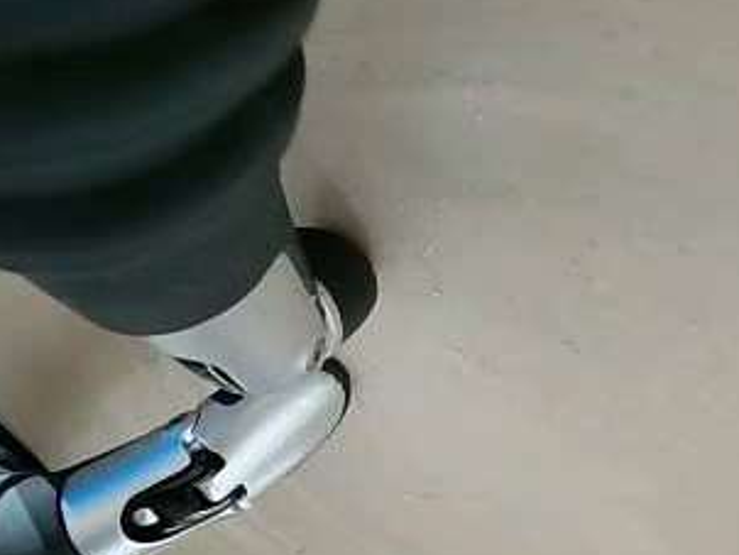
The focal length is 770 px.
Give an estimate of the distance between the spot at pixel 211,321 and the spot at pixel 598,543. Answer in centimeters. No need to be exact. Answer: 11 cm
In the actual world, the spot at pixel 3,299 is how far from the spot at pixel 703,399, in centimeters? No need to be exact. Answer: 14 cm
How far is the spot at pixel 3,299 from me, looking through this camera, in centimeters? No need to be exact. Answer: 16 cm
